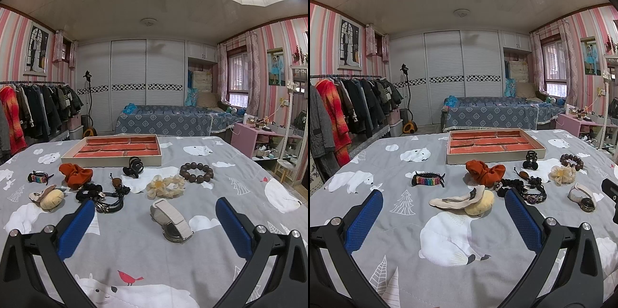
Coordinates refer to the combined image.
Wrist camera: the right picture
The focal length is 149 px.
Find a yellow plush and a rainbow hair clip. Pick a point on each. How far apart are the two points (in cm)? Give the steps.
Yellow plush: pixel (484, 203), depth ≈ 24.0 cm
Rainbow hair clip: pixel (428, 180), depth ≈ 35.2 cm
Difference across the image ≈ 10.9 cm
Depth difference = 35.2 - 24.0 = 11.2 cm
Total distance = sqrt(difference across the image^2 + depth difference^2) = sqrt(10.9^2 + 11.2^2) = 15.6 cm
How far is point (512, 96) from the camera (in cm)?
339.0
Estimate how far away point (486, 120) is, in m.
1.781
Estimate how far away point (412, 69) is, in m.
3.317
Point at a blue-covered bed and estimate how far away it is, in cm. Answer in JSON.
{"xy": [491, 114], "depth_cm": 175.2}
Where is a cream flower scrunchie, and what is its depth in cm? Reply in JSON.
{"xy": [561, 175], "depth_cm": 28.5}
